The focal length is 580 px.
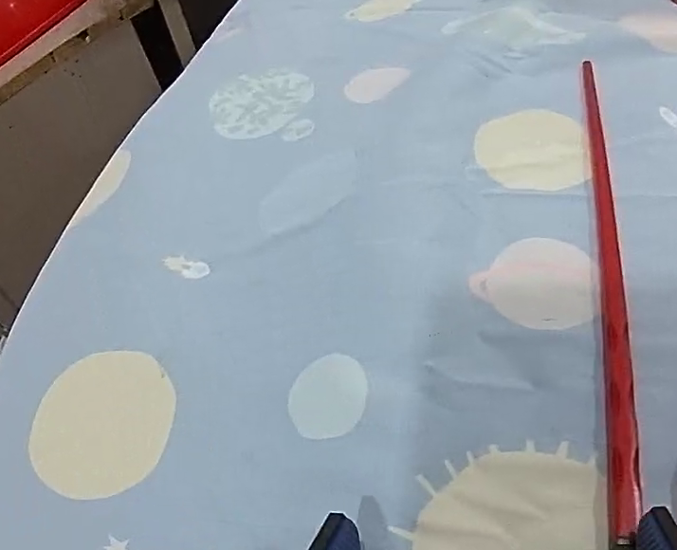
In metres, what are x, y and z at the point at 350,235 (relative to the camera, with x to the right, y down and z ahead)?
(0.004, -0.013, 0.195)

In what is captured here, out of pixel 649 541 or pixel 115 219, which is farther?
pixel 115 219

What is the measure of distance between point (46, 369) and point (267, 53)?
195mm

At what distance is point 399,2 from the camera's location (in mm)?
305

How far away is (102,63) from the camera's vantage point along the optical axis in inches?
21.05

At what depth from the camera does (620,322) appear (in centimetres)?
14.6

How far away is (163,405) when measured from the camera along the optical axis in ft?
0.56

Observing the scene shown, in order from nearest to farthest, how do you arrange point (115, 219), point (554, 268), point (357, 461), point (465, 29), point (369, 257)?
1. point (357, 461)
2. point (554, 268)
3. point (369, 257)
4. point (115, 219)
5. point (465, 29)

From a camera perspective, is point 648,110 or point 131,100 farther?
point 131,100

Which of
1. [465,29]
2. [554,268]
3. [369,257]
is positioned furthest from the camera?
[465,29]

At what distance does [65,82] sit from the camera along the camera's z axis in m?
0.53

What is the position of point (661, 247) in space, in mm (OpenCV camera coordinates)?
(98, -11, 160)

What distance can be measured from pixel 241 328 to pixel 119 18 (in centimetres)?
47.5

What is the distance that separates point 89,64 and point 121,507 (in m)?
0.51

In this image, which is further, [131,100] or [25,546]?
[131,100]

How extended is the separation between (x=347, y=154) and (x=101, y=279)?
0.10 metres

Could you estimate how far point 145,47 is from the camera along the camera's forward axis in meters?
0.56

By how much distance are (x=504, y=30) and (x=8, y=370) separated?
10.18 inches

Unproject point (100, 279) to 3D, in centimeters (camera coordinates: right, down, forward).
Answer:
(-9.3, -0.1, 21.4)

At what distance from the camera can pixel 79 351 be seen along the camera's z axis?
0.634 feet

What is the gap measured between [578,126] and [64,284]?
0.681ft

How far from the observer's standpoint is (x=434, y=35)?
27.0 centimetres

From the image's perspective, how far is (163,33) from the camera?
55.4 centimetres
